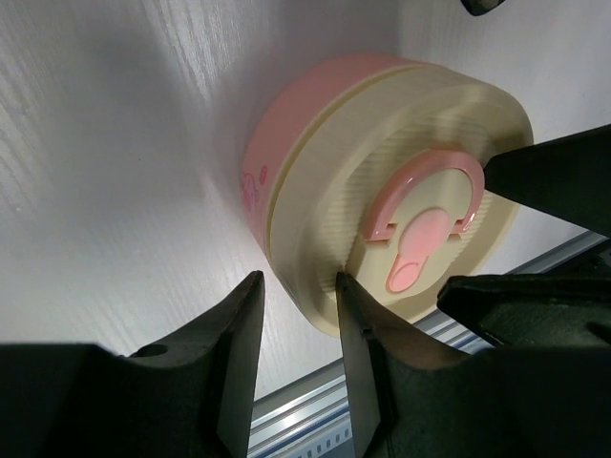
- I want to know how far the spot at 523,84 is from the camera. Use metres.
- About 0.231 metres from the camera.
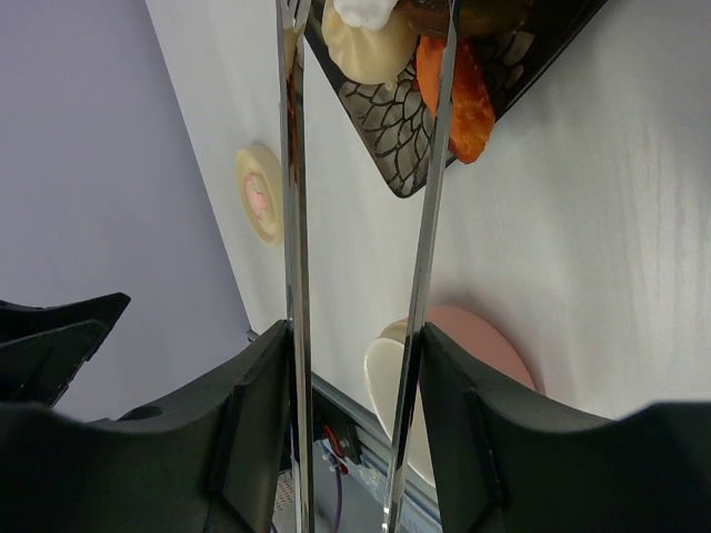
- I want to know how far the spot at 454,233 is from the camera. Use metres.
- About 0.270 metres from the camera.
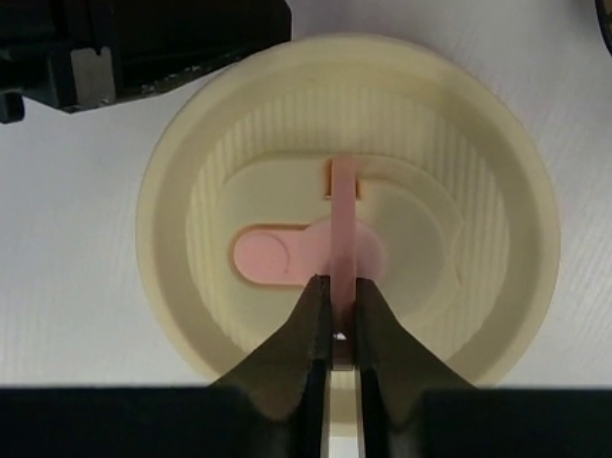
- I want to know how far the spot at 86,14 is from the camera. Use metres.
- About 0.097 metres from the camera.
